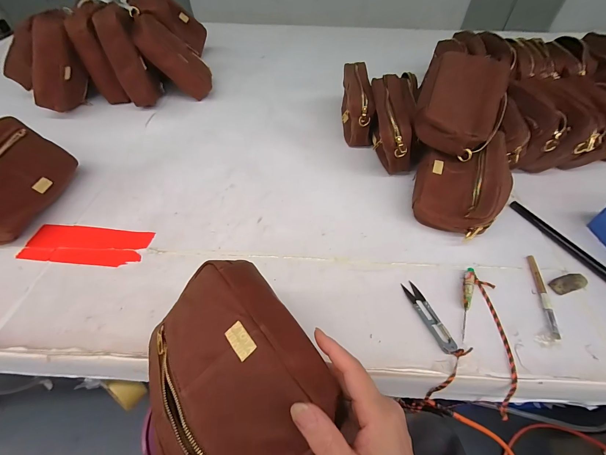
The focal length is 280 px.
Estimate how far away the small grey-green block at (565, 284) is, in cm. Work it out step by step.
Edge pixels: (551, 289), (585, 277)
True size across the view ≈ 5.2 cm
Size in the image = sqrt((585 - 551)^2 + (289 - 277)^2) = 36 px
Depth = focal length * true size / size in the image = 280 * 5.2 / 36 = 40.4 cm
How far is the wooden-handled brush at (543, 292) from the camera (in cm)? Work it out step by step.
Edge pixels: (530, 255), (557, 340)
True size across the view ≈ 12.4 cm
Size in the image = sqrt((557 - 530)^2 + (340 - 255)^2) = 89 px
Depth = focal length * true size / size in the image = 280 * 12.4 / 89 = 39.0 cm
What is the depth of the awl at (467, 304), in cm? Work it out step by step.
Edge pixels: (471, 267), (461, 340)
True size across the view ≈ 10.0 cm
Size in the image = sqrt((471 - 461)^2 + (340 - 267)^2) = 74 px
Depth = focal length * true size / size in the image = 280 * 10.0 / 74 = 37.8 cm
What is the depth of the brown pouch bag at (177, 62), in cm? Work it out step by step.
Edge pixels: (134, 21), (210, 91)
True size across the view ≈ 25.7 cm
Size in the image = sqrt((210 - 134)^2 + (91 - 21)^2) = 103 px
Depth = focal length * true size / size in the image = 280 * 25.7 / 103 = 69.9 cm
